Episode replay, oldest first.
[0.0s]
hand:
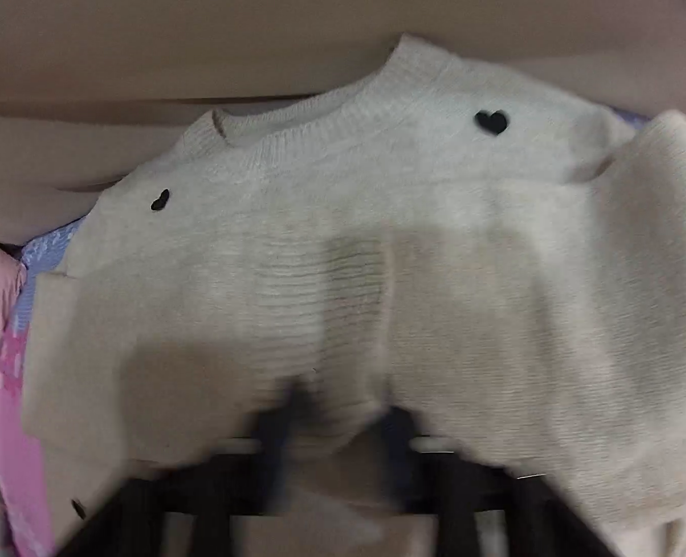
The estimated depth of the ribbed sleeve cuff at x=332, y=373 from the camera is 10.9cm.
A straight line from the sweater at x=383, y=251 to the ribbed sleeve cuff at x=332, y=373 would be 5.0cm long.
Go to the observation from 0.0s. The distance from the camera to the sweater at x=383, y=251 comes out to 12.1cm.
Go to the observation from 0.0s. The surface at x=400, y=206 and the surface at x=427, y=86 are 7.2cm apart.
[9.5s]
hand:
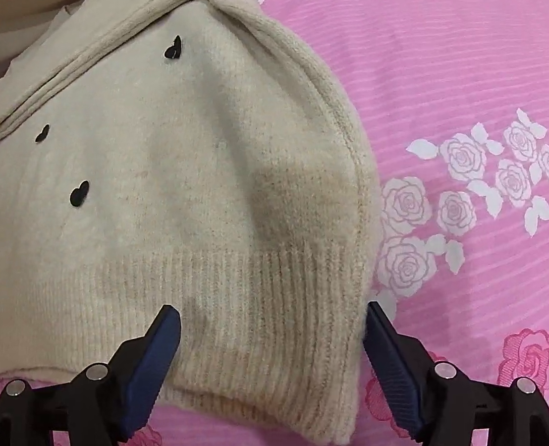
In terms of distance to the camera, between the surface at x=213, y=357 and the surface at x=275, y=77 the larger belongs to the surface at x=275, y=77.
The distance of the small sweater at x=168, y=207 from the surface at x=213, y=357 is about 7.0cm.
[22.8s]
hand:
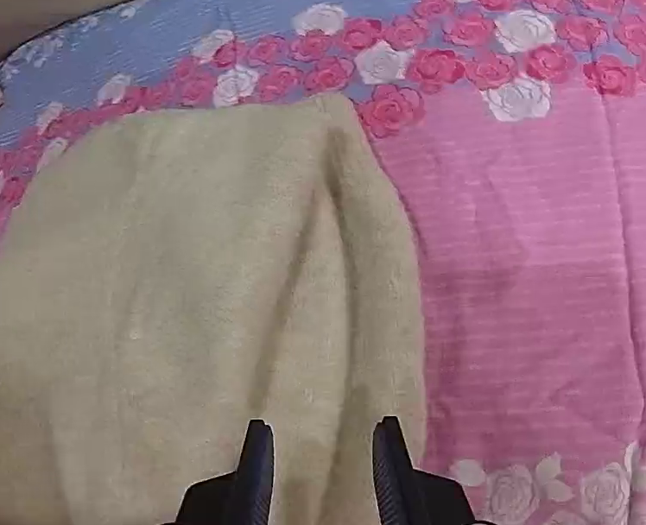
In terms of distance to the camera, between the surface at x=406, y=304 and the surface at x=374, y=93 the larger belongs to the surface at x=374, y=93.
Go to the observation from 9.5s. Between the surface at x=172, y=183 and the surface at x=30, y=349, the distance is 14.7cm.
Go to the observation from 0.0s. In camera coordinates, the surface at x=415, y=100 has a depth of 14.0cm.
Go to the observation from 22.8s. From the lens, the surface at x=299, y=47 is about 31.4cm away.
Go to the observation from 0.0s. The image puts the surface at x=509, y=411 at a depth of 8.6cm.
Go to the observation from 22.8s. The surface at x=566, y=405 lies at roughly 17.8cm from the camera.
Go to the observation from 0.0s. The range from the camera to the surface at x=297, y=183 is 15.0cm.
